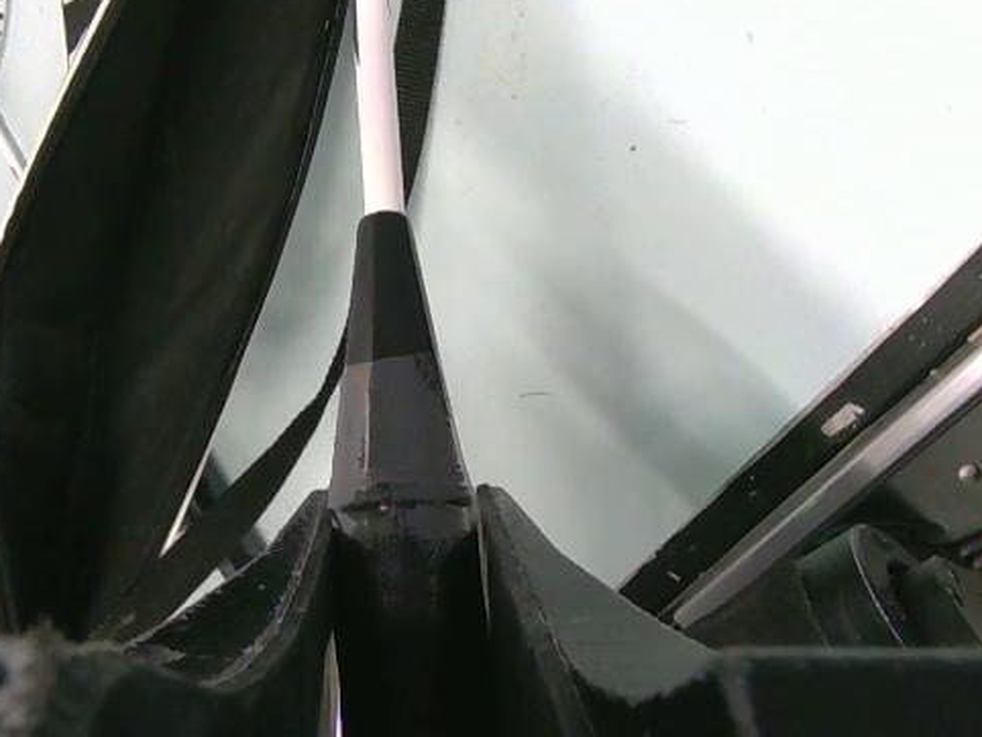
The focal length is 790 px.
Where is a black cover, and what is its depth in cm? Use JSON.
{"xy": [149, 222], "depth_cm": 34.0}
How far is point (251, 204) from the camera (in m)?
0.35
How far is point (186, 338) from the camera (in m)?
0.35
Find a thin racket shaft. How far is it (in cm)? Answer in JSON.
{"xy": [375, 39], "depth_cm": 15.5}
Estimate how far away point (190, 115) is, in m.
0.34
